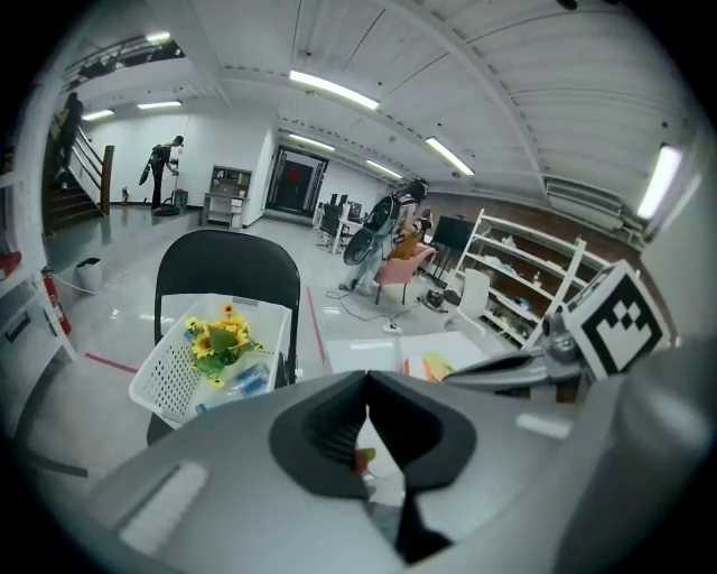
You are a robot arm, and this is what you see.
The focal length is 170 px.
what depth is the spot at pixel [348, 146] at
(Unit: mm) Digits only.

3900

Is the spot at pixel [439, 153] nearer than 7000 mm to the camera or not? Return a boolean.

True

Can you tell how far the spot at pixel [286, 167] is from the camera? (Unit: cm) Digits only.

472

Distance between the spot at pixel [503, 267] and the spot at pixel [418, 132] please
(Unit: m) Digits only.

3.02

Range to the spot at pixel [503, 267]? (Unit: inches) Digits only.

100

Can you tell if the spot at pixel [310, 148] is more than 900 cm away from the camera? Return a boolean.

False

